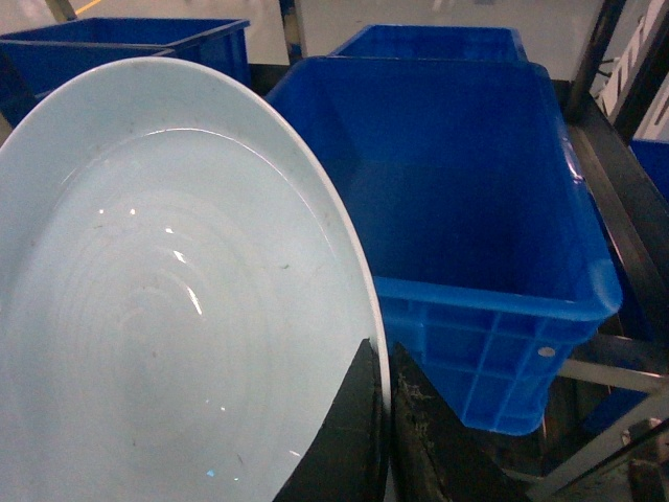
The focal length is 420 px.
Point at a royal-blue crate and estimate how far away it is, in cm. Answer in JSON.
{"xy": [379, 41], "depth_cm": 95.9}
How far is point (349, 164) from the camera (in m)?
0.691
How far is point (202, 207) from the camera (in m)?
0.128
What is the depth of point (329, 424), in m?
0.071
